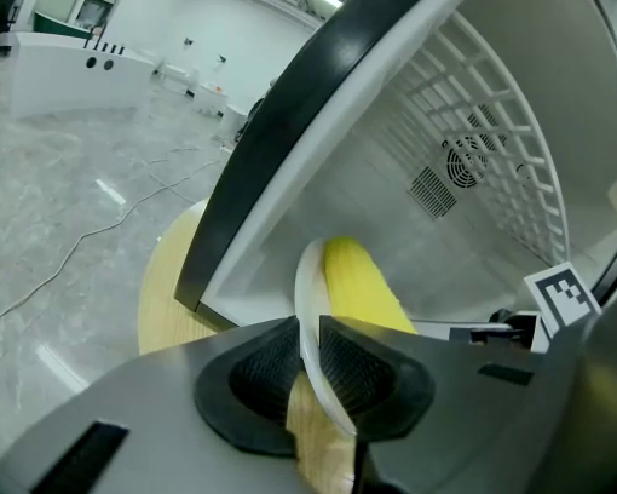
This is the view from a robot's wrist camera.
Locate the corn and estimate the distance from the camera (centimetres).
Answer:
(363, 281), 14.3 centimeters
